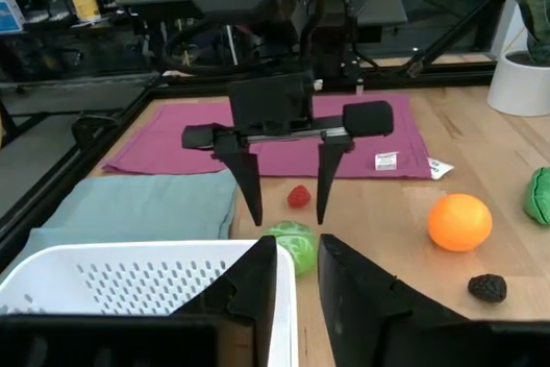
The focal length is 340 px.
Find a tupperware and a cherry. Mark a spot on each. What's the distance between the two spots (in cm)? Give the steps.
Tupperware: pixel (119, 287), depth: about 26.3 cm
Cherry: pixel (298, 196), depth: about 38.6 cm
Offset across the image: about 16.7 cm
Depth offset = 38.6 - 26.3 = 12.3 cm
Total distance = sqrt(offset across the image^2 + depth offset^2) = sqrt(16.7^2 + 12.3^2) = 20.7 cm
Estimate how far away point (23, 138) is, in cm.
254.3
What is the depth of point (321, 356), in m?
0.255
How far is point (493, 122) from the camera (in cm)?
51.3
